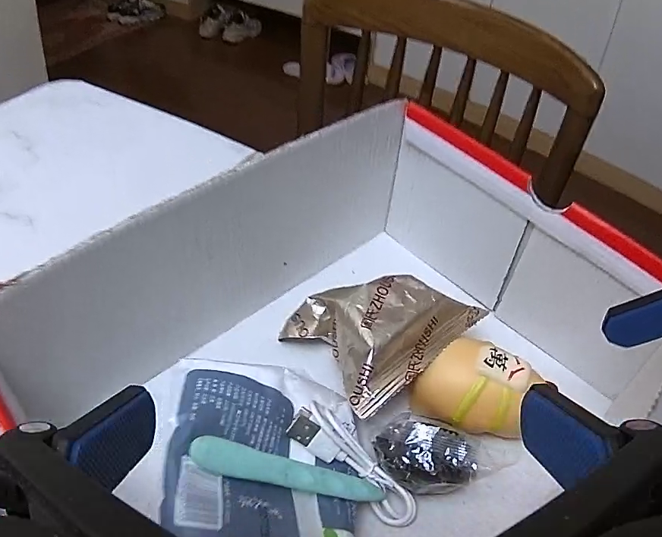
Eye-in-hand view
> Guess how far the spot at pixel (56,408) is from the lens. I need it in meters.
The range from the camera to the spot at pixel (56,408) is 0.260 m.
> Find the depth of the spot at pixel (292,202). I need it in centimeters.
The spot at pixel (292,202) is at a depth of 31.6 cm.
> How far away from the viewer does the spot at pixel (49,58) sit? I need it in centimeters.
The distance from the camera to the spot at pixel (49,58) is 214.7 cm.
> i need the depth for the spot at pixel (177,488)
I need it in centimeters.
The distance between the lens and the spot at pixel (177,488) is 20.8 cm.
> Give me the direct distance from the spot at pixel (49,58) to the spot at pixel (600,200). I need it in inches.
The estimated distance from the spot at pixel (600,200) to the spot at pixel (49,58) is 89.8 in.
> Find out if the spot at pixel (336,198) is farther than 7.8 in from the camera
yes
